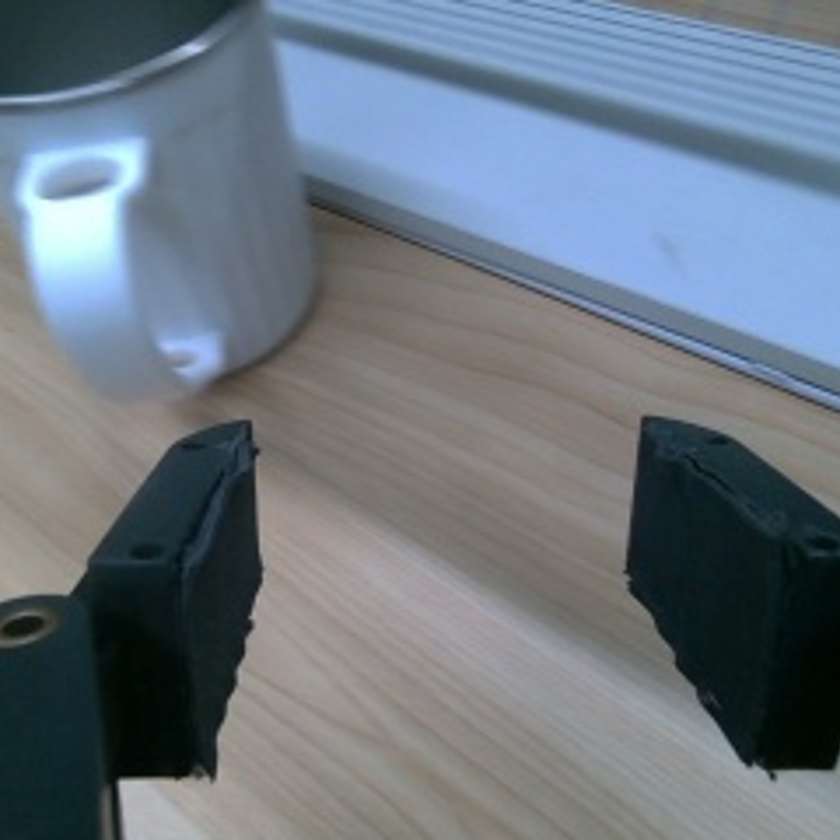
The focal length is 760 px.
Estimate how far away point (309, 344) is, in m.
0.246
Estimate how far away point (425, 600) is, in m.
0.193
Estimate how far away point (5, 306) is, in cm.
27.1
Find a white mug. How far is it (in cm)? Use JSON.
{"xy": [106, 96], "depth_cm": 15.8}
